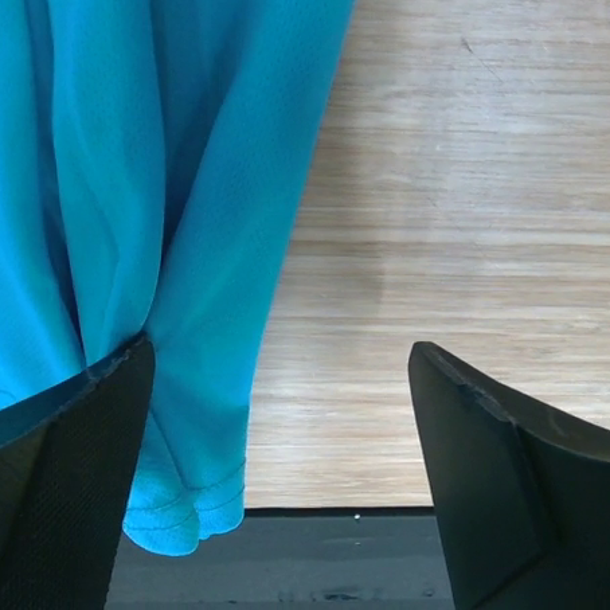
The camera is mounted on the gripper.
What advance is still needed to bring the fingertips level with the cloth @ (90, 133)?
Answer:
2.3 centimetres
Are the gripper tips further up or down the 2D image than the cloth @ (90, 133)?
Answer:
down
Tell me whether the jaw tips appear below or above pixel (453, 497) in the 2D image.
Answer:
above
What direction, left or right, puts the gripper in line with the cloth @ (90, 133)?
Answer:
left
